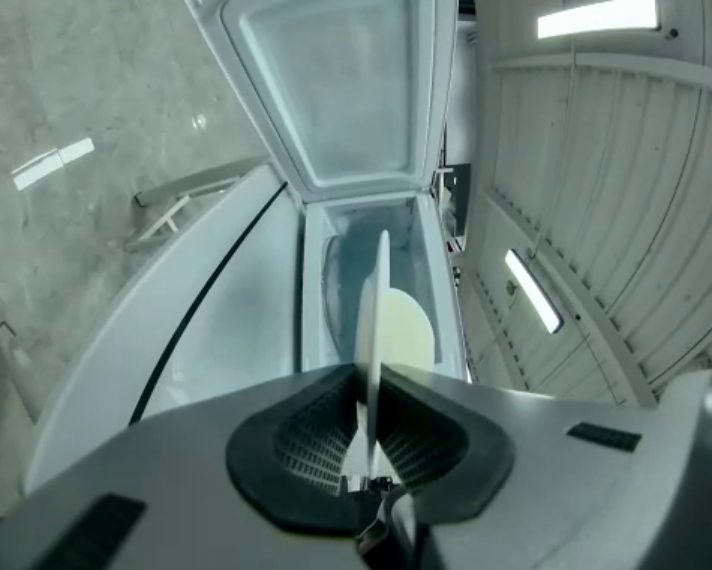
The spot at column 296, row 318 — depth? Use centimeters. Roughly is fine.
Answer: Roughly 36 cm from the viewpoint.
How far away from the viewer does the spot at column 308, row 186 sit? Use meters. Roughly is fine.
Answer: The camera is 0.34 m from the spot at column 308, row 186.
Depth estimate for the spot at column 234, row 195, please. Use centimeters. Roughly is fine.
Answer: Close to 22 cm.
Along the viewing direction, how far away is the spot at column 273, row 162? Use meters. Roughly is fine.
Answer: That's 0.30 m.
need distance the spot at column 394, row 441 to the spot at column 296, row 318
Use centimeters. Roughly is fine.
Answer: I'd say 29 cm.
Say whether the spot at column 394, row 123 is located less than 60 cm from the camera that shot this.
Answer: yes
